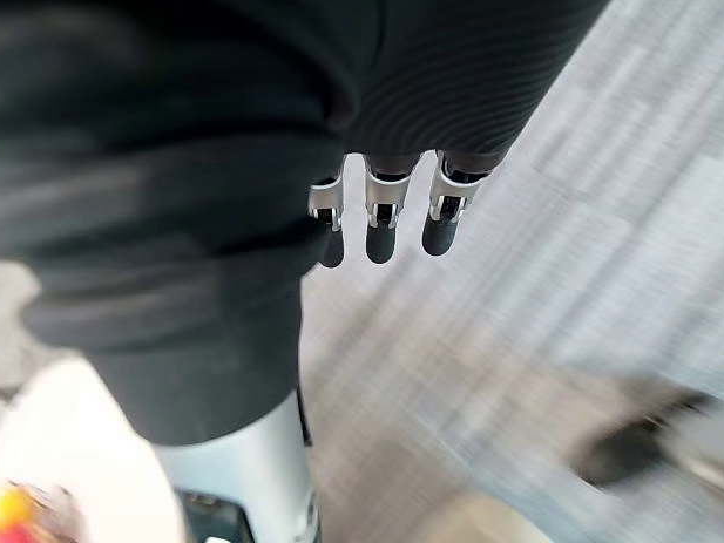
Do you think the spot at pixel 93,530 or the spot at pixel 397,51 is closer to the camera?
the spot at pixel 397,51
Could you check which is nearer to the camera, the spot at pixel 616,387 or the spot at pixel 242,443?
the spot at pixel 242,443
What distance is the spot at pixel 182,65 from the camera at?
~43 millimeters
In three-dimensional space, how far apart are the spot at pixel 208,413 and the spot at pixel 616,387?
~590 millimeters
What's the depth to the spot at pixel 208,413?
~61 millimeters
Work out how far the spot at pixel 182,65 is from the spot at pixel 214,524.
~78 millimeters
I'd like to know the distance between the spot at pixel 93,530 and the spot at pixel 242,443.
~578 millimeters
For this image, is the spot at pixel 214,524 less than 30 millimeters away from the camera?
no
